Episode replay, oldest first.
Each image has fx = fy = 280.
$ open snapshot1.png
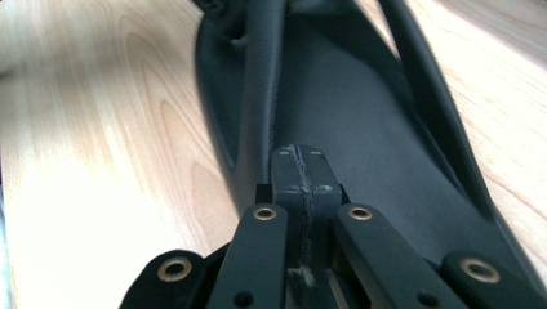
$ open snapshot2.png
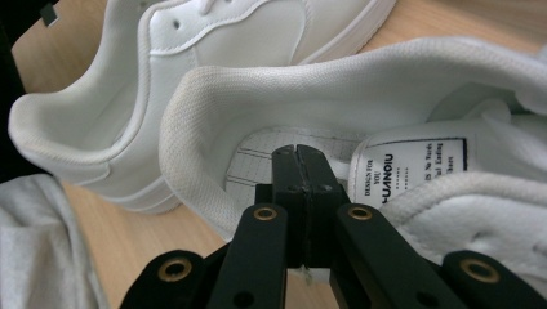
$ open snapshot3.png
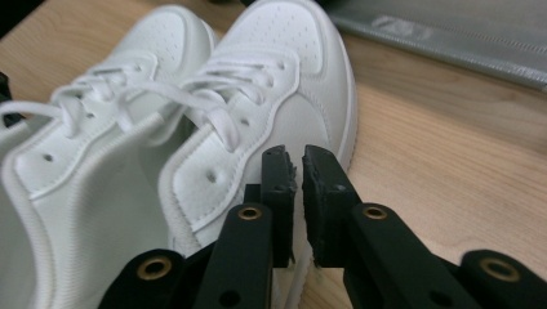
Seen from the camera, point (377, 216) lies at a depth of 3 inches.
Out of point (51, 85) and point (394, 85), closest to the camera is point (394, 85).
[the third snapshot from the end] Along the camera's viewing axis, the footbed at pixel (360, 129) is 6 inches out.
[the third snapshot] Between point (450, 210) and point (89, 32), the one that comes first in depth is point (450, 210).
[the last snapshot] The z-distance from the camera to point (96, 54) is 13 inches.
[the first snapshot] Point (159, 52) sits 9 inches from the camera.
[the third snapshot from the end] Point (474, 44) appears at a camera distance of 7 inches.
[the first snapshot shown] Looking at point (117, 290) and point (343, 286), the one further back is point (117, 290).
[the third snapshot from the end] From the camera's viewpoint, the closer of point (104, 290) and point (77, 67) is point (104, 290).
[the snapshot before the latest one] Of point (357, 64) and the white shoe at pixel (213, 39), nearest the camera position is point (357, 64).
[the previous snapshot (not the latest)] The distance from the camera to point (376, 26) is 8 inches.
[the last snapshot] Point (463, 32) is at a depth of 8 inches.
